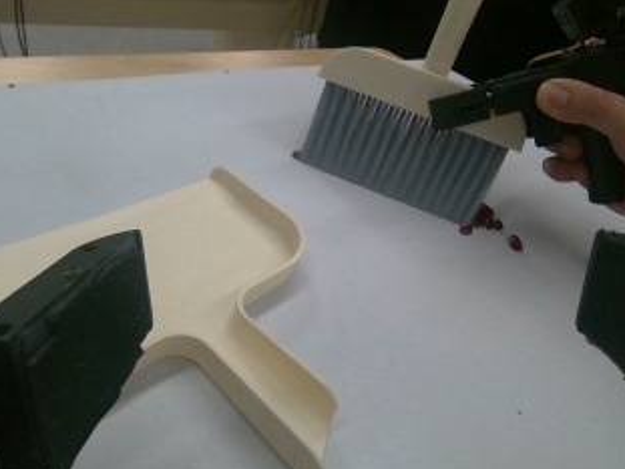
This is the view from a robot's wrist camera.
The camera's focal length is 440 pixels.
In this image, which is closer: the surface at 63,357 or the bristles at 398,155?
The surface at 63,357.
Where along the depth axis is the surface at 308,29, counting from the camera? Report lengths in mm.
1840 millimeters.
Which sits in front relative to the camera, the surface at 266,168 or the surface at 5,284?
The surface at 5,284.
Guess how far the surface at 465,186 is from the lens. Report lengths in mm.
336 millimeters.
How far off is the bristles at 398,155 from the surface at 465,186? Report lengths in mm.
56 millimeters.
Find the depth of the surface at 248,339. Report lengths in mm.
205 millimeters.
